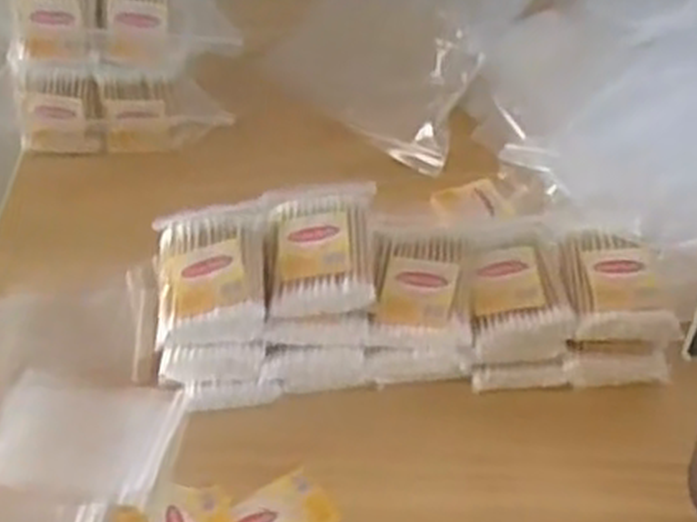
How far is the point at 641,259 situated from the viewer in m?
0.59

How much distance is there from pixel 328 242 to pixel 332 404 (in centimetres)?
9.7

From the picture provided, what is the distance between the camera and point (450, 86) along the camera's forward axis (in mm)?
714

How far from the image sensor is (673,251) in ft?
1.91

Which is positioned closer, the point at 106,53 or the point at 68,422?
the point at 68,422

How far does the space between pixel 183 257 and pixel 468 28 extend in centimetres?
26.7

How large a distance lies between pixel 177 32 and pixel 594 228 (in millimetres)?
295

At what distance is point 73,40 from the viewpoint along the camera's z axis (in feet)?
2.23

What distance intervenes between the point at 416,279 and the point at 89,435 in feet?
0.65

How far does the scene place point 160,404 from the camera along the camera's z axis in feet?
1.95

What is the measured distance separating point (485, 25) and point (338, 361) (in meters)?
0.27

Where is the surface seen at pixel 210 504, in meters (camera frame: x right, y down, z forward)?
(-0.073, 0.129, 0.566)

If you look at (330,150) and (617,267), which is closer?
(617,267)

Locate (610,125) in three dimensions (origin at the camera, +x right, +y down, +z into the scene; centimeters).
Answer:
(16.8, -8.6, 66.9)

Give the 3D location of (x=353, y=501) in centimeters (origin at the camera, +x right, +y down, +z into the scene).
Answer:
(0.3, 13.0, 57.5)

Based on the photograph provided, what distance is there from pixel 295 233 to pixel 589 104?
232 millimetres

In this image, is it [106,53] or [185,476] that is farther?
[106,53]

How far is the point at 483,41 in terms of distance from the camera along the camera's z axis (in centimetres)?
70.9

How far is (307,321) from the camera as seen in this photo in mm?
564

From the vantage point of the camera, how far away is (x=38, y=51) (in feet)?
2.24

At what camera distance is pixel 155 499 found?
0.56 m
